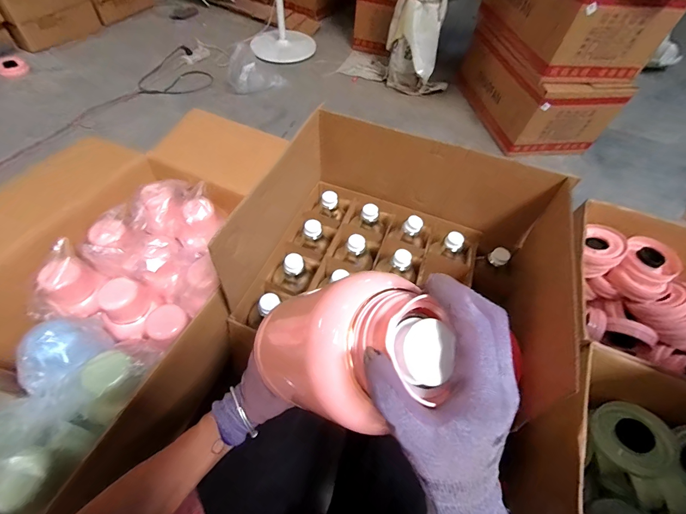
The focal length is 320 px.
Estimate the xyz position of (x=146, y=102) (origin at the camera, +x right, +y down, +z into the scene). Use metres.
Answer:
(-0.948, -0.746, 1.563)

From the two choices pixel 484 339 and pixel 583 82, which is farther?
pixel 583 82

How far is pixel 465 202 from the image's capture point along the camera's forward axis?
0.882m

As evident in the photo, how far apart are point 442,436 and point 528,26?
170.4 cm

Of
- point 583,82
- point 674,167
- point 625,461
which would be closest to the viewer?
point 625,461

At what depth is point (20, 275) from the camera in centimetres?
72.4

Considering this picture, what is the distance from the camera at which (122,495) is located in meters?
0.341

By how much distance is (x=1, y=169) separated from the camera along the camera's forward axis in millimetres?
1298

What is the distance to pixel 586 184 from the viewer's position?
5.174 ft

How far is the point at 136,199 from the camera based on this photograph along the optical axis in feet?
2.619

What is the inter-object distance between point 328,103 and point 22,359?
1.602 metres

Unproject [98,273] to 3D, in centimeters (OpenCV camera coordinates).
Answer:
(-54.8, 3.6, 72.9)

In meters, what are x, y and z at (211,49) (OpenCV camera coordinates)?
(-0.739, -1.167, 1.824)

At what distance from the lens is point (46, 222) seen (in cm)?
73.6

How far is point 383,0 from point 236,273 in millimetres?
1934

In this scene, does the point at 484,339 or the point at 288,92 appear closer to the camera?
the point at 484,339

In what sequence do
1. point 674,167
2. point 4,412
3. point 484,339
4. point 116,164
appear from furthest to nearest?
point 674,167 > point 116,164 > point 4,412 > point 484,339

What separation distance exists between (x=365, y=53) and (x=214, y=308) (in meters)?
1.995

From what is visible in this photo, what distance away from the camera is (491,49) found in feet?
5.325

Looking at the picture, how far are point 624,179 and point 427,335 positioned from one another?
5.983 feet

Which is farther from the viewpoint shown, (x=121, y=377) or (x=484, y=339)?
(x=121, y=377)

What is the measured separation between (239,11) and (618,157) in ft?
8.378

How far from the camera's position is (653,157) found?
1732 millimetres
